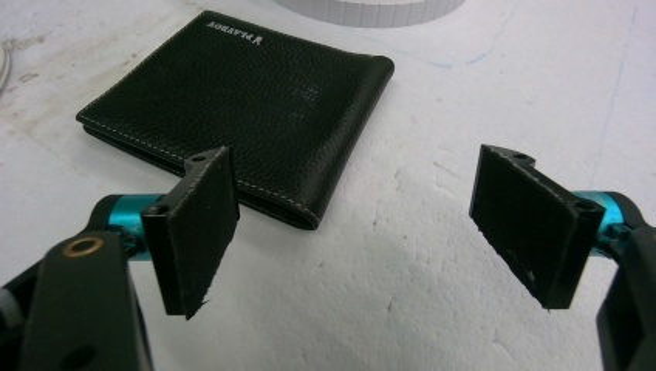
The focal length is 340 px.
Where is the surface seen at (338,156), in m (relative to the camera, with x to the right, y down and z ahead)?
(0.004, -0.011, 0.134)

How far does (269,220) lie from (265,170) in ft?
0.07

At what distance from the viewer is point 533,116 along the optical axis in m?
0.18

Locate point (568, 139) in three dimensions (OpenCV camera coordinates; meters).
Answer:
(0.122, -0.023, 0.168)

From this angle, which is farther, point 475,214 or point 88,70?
point 88,70

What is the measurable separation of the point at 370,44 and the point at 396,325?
15.7cm

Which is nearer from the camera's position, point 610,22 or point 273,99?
point 273,99

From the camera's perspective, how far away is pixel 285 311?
0.370 feet

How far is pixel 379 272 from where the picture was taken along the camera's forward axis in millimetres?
122

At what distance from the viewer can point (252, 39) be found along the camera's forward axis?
0.561 ft

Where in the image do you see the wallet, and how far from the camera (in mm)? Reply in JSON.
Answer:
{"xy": [234, 108], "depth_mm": 143}

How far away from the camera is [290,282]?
0.12m

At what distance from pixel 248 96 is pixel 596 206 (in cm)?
12.8

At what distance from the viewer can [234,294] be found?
115 mm

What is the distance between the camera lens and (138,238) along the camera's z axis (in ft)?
0.24

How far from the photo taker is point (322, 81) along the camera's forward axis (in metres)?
0.16

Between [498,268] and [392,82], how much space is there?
4.24 inches

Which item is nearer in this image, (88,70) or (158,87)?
(158,87)
